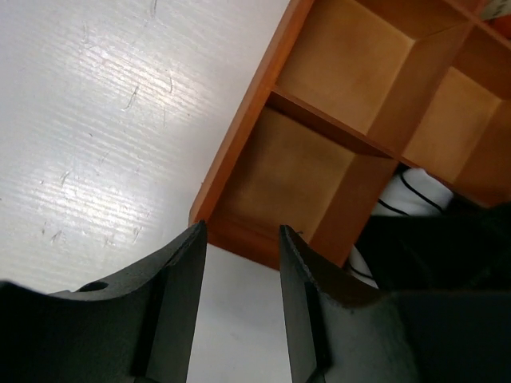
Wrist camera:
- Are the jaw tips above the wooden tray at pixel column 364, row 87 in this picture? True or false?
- false
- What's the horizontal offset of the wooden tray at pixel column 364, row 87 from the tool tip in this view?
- 7.9 centimeters right
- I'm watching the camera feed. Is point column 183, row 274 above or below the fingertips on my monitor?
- below
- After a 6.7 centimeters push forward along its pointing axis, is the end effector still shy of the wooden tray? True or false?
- true
